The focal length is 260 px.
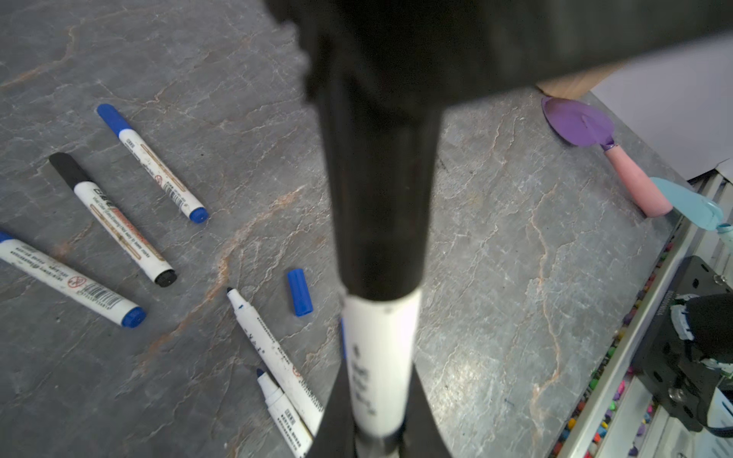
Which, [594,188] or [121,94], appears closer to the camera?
[121,94]

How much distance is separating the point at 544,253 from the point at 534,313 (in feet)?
0.22

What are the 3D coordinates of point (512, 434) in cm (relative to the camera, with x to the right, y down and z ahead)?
(11.5, 15.9, 20.9)

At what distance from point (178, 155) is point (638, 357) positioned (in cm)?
48.3

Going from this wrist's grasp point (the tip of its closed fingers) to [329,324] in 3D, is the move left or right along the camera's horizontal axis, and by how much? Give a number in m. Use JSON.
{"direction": "left", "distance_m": 0.033}

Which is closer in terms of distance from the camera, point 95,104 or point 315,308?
point 315,308

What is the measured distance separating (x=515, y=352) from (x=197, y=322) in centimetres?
26.8

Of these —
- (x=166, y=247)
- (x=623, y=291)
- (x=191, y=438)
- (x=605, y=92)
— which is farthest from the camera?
(x=605, y=92)

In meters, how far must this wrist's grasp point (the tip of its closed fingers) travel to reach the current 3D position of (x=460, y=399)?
0.16

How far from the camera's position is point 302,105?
0.951 ft

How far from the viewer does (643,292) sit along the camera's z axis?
294 millimetres

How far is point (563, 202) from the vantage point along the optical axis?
1.049ft

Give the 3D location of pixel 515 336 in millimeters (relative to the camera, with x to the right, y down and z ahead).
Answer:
(135, 97, 241)

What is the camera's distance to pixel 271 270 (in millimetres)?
217

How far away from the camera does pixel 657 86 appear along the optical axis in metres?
0.40

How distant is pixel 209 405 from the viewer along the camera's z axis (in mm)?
176

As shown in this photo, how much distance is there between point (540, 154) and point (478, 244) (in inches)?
6.80

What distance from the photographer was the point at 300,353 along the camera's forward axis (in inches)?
7.82

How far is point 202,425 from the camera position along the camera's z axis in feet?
0.56

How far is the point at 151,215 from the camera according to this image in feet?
0.70

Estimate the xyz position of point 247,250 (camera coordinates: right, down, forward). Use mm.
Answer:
(-106, 20, 219)

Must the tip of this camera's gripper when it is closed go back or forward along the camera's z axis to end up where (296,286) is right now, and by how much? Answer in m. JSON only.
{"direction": "forward", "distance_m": 0.112}

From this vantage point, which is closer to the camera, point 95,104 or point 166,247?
point 166,247

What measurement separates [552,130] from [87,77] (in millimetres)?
546

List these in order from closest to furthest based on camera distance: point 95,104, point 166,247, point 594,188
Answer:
point 166,247
point 95,104
point 594,188

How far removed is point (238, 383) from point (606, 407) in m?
0.32

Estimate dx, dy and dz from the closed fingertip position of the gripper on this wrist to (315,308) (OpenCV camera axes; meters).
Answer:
(-0.045, 0.014, 0.119)
